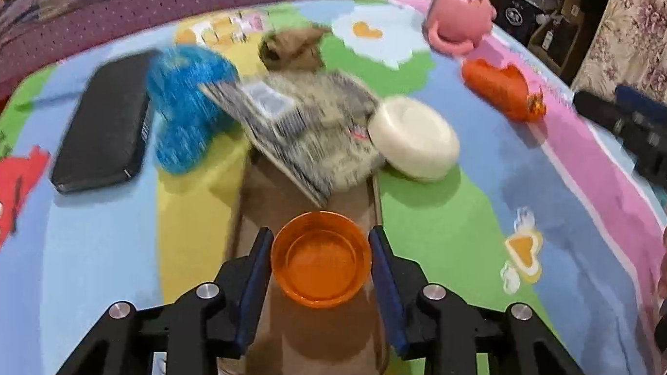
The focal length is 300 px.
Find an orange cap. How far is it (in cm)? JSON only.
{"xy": [320, 255], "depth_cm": 11.3}
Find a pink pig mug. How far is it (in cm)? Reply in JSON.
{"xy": [461, 13], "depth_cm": 26.8}
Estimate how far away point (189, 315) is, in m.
0.06
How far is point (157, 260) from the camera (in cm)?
13.7
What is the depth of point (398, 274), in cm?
8.6
